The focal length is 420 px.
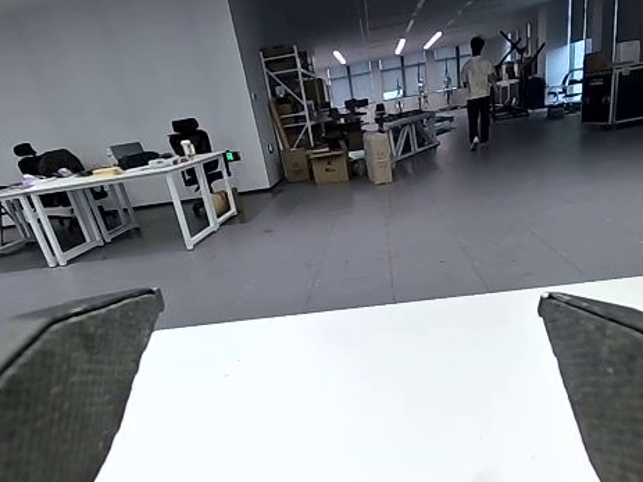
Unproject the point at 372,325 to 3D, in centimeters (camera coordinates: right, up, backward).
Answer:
(6.4, -10.6, -51.2)

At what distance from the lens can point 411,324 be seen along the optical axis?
49.6cm

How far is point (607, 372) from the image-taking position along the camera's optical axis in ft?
0.223

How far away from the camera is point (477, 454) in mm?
299

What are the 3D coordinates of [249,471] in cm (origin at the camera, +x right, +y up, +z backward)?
(-6.0, -19.1, -33.9)

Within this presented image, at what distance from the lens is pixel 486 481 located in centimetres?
27.6

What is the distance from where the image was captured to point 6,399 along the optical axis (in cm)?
6.2

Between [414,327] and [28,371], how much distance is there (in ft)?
1.502

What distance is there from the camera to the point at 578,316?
75 millimetres

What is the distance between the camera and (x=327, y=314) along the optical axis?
567mm

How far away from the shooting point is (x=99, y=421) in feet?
0.256

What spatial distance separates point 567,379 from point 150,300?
0.302 ft

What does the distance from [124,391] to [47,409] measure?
20 mm

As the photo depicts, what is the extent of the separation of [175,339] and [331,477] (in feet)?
1.130

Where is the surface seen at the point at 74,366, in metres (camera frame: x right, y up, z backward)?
(-0.042, -0.021, -0.074)

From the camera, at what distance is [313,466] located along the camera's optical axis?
0.330 metres
